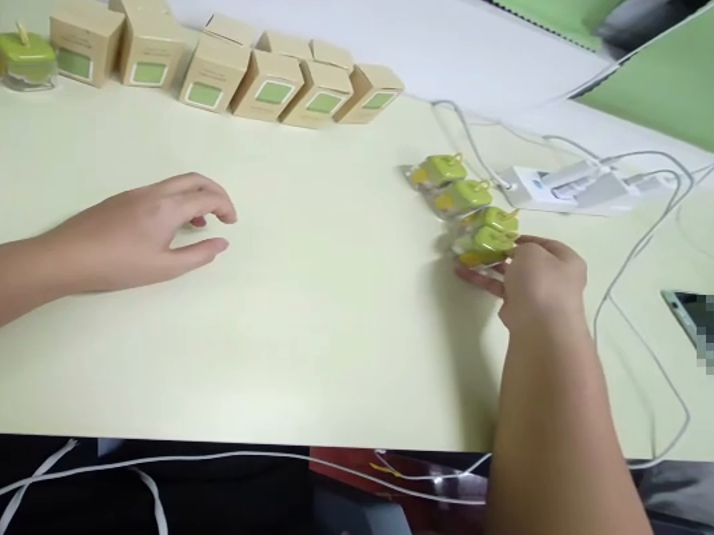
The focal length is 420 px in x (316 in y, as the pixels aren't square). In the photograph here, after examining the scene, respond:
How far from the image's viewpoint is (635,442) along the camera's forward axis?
544 millimetres

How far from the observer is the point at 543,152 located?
78.7cm

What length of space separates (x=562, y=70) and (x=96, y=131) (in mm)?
614

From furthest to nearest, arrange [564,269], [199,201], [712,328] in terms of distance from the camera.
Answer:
[712,328] > [564,269] > [199,201]

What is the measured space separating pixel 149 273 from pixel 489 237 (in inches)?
13.73

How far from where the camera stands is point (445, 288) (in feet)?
1.603

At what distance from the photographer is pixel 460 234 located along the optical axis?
523mm

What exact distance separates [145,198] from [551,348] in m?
0.333

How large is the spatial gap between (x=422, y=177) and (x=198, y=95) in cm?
27.5

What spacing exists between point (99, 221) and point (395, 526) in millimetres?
471

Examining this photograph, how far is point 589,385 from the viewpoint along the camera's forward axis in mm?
380

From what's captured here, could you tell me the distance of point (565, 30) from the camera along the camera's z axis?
0.675 m

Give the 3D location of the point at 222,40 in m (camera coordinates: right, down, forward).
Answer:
(-0.126, -0.292, 0.387)

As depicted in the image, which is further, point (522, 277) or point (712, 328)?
point (712, 328)

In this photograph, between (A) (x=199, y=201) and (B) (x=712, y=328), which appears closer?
(A) (x=199, y=201)

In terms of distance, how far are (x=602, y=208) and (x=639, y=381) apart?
289mm

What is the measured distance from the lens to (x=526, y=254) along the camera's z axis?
0.446 meters

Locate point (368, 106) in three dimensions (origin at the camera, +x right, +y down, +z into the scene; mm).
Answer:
(9, -244, 514)

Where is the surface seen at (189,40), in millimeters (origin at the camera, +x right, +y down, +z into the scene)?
(-155, -287, 370)

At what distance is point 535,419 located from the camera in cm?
37.4

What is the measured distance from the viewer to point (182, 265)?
0.270 meters

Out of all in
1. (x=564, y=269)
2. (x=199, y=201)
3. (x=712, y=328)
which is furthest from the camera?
(x=712, y=328)
